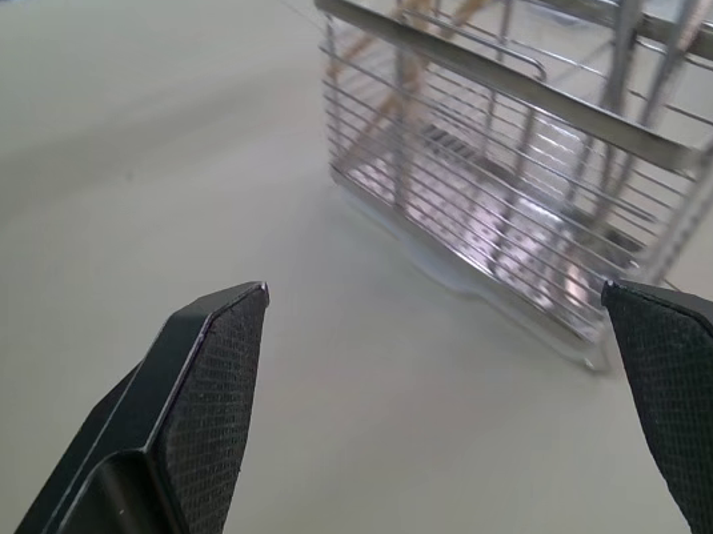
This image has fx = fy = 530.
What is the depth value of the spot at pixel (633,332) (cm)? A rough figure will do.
Roughly 9 centimeters.
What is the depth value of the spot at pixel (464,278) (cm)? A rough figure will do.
Roughly 32 centimeters.
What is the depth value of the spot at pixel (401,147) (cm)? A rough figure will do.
Roughly 31 centimeters.
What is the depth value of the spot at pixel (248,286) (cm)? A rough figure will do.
Roughly 10 centimeters.
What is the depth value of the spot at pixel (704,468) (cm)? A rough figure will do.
Roughly 7 centimeters.
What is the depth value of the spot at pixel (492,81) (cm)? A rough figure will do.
Roughly 21 centimeters.
